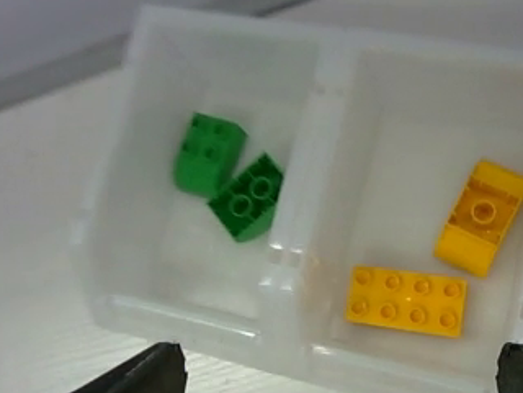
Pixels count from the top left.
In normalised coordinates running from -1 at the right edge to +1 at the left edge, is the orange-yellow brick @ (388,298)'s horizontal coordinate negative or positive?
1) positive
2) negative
2
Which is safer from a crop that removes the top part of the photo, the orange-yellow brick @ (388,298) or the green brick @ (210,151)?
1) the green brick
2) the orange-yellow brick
2
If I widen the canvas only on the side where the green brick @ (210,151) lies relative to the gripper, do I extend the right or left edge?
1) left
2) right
1
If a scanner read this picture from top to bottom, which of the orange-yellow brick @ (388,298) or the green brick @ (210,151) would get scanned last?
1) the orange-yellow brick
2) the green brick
1
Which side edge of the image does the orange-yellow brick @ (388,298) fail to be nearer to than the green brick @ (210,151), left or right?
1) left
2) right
1
